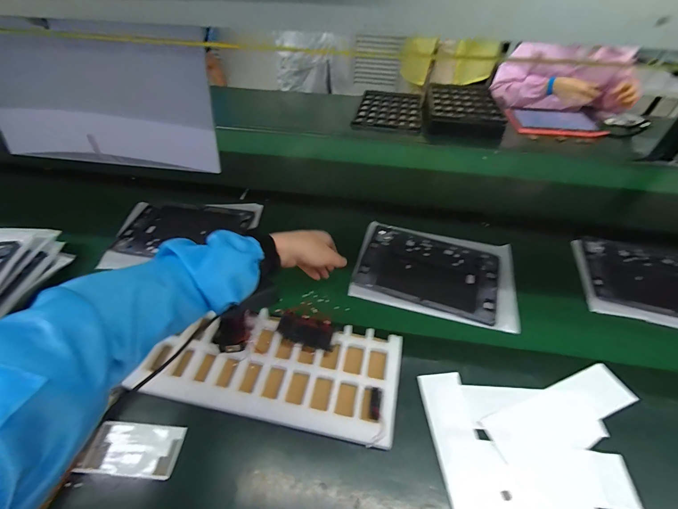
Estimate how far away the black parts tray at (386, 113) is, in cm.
113.8
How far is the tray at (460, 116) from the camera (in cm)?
108.1
